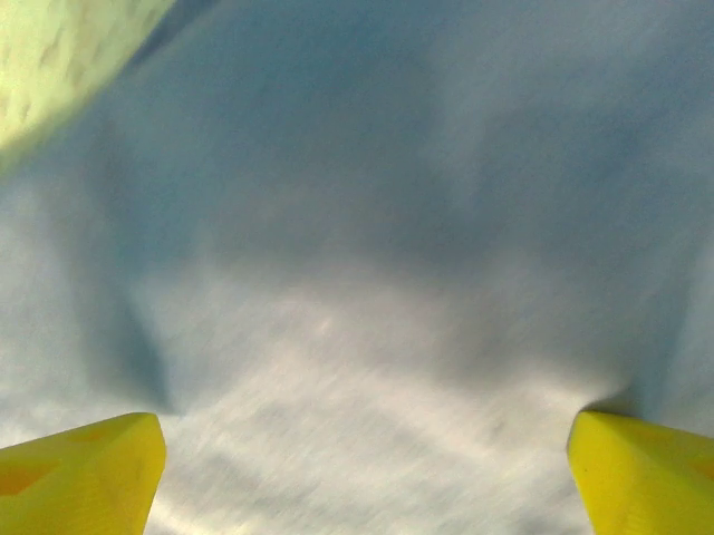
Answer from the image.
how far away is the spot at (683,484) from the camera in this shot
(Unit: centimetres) 6.2cm
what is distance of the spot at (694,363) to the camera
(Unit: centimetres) 9.1cm
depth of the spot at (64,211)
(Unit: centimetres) 9.8cm
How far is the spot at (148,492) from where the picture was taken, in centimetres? 8.9cm
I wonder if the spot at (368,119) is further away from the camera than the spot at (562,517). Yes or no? no
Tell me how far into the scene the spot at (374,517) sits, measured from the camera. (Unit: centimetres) 12.1cm
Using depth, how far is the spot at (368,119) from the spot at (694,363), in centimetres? 8.5cm
